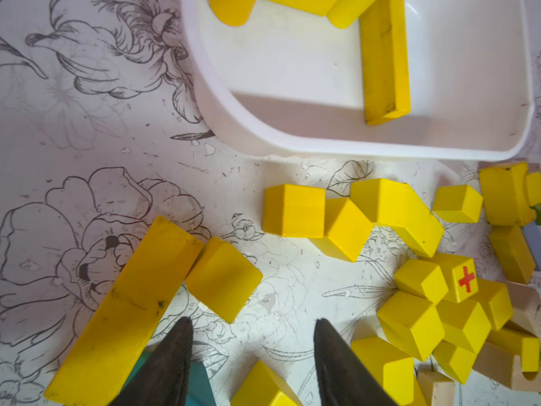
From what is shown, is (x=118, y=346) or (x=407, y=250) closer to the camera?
(x=118, y=346)

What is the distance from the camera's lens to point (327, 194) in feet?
0.611

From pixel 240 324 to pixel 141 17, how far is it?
19.0cm

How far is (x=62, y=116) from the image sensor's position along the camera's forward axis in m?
0.116

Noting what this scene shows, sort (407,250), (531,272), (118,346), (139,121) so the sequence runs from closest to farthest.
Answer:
(118,346)
(139,121)
(407,250)
(531,272)

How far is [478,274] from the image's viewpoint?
26.4cm

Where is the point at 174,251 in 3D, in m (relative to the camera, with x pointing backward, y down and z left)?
(-0.124, 0.025, 0.053)

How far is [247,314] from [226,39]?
17.3 centimetres

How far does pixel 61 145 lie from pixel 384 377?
0.238 meters

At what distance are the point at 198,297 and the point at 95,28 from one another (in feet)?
0.497

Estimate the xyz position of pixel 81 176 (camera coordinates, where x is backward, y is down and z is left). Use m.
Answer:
(-0.119, -0.014, 0.103)

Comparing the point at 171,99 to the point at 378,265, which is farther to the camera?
the point at 378,265

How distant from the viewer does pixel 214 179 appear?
0.149 meters

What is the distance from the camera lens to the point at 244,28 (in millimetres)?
158

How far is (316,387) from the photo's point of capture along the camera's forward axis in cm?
17.6

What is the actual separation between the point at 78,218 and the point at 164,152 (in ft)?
0.185

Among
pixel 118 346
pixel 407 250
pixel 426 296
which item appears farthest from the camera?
pixel 407 250

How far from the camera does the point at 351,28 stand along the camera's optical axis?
196mm

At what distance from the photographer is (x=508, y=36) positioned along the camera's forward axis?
0.190 metres

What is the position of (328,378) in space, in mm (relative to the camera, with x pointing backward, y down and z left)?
(-81, 56, -19)

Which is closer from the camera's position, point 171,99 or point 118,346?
point 118,346

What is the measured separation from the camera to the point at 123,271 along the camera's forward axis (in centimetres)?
11.4

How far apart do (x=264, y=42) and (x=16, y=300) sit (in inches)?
7.99
